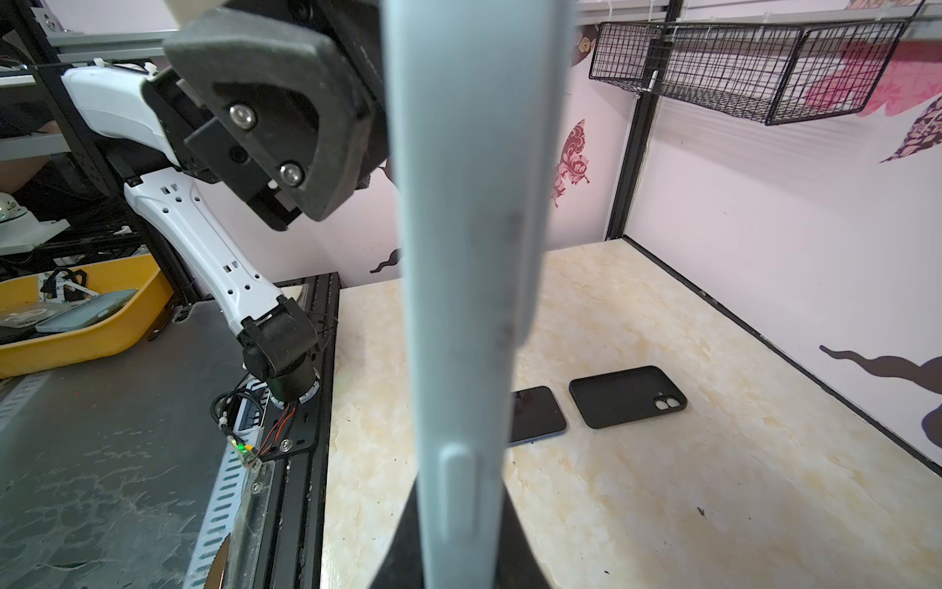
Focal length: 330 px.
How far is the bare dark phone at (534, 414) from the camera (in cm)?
44.2
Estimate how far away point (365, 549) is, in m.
0.349
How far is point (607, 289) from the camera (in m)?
0.683
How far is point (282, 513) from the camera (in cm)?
38.2
